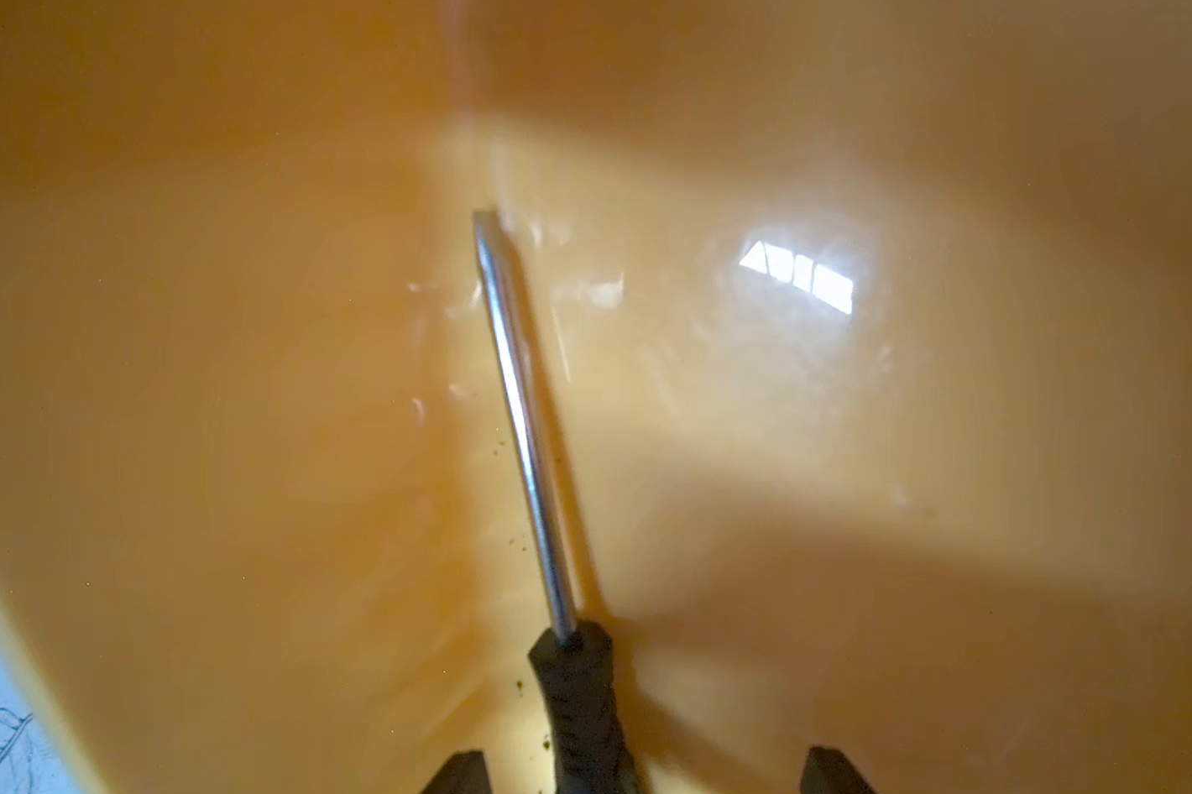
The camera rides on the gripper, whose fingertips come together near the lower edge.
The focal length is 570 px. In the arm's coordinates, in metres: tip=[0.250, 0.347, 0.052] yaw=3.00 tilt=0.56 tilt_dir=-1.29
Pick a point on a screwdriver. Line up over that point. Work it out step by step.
Screwdriver: at (593, 782)
Spot straight below the gripper: (673, 735)
Gap right in the image ≈ -0.013 m
Gap up in the image ≈ -0.006 m
Image right, in the arm's axes = (cos(yaw), sin(yaw)) = (cos(3.00), sin(3.00)) = (-0.990, 0.141)
Image up, in the arm's axes = (-sin(yaw), cos(yaw)) = (-0.141, -0.990)
Move = gap right × image right + gap up × image up = -0.013 × (-0.990, 0.141) + (-0.006) × (-0.141, -0.990) = (0.014, 0.004) m
Goal = tip + move = (0.250, 0.347) + (0.014, 0.004) = (0.264, 0.351) m
Distance to move = √(0.014² + 0.004²) = 0.015 m
Already lined up (within 0.02 m)? 0.015 < 0.02, so yes
